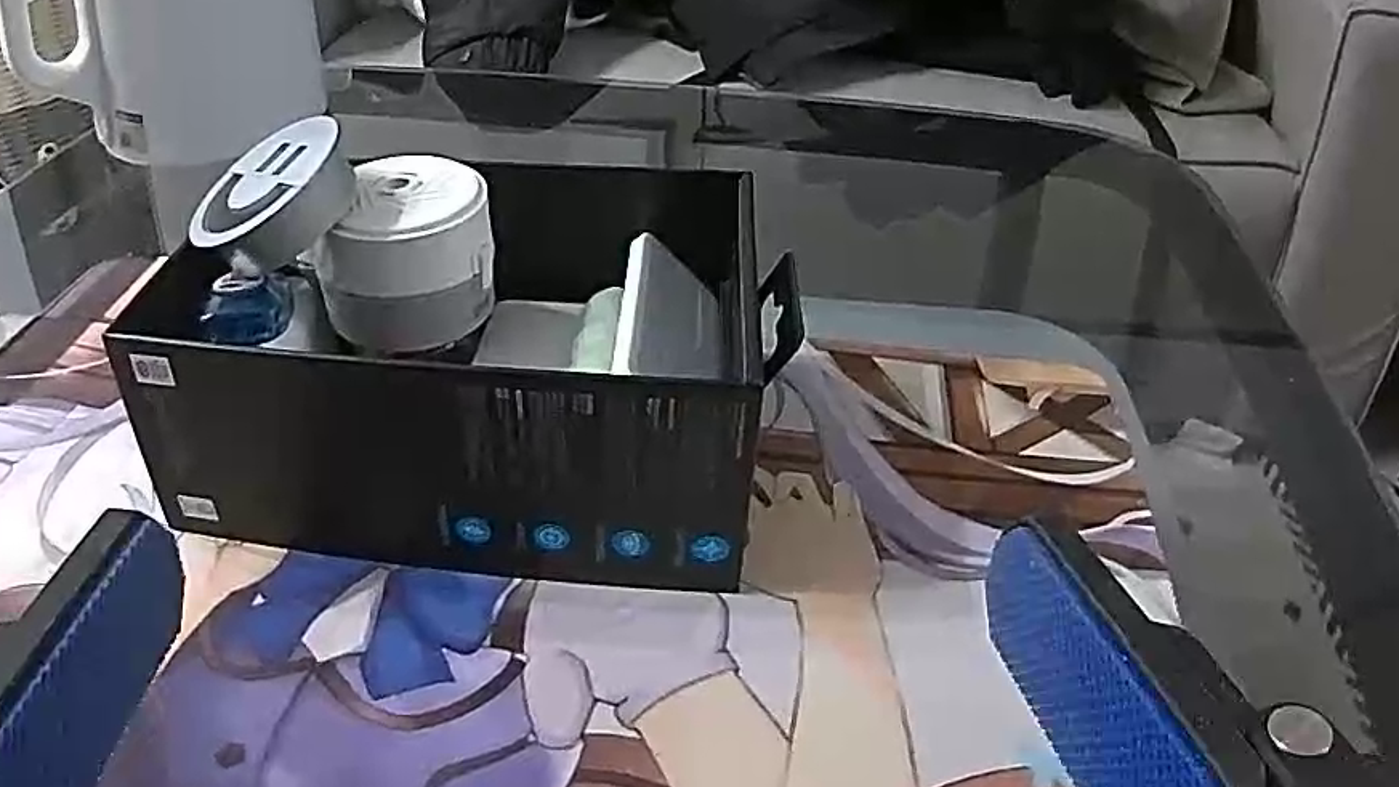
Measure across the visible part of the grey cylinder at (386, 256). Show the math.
Real size ≈ 5.5 cm
Edge pixels: (314, 265), (494, 245)
Size in the image = √((494 − 314)² + (265 − 245)²) = 181 px
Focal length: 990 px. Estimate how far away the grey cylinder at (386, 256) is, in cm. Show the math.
Distance from the camera = focal length × real size ÷ size in the image = 990 × 5.5 ÷ 181 = 30.1 cm
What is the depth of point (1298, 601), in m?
0.230
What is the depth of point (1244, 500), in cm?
27.1
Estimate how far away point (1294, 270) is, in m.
0.753
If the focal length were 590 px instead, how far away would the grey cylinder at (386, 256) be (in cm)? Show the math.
Distance from the camera = focal length × real size ÷ size in the image = 590 × 5.5 ÷ 181 = 17.9 cm
